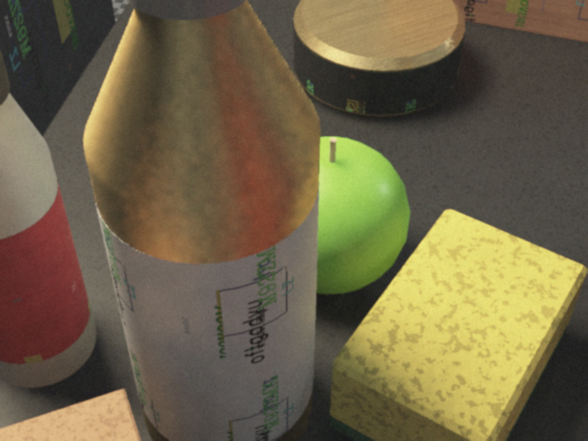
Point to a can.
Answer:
(378, 53)

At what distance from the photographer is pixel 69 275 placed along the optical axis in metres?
0.302

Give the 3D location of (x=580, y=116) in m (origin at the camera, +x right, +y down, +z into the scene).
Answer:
(0.141, -0.051, 0.435)

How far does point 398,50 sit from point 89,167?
22.7 centimetres

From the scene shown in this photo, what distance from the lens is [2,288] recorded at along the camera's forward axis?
0.284 meters

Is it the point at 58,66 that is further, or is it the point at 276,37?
the point at 58,66

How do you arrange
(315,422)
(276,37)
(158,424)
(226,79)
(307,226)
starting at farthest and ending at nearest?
(276,37) > (315,422) > (158,424) > (307,226) > (226,79)

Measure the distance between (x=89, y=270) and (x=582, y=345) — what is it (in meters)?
0.199

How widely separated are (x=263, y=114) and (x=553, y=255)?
155mm

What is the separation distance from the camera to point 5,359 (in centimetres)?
31.3

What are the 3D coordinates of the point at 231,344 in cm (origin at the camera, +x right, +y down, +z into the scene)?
(-1.8, 3.5, 24.6)

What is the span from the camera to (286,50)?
0.474m

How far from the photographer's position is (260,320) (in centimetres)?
24.3

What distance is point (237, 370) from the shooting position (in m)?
0.256

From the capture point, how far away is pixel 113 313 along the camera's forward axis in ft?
1.144

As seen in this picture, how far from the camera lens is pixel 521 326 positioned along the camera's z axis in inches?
11.66

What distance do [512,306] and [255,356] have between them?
9.9 cm

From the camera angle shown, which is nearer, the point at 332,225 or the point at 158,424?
the point at 158,424
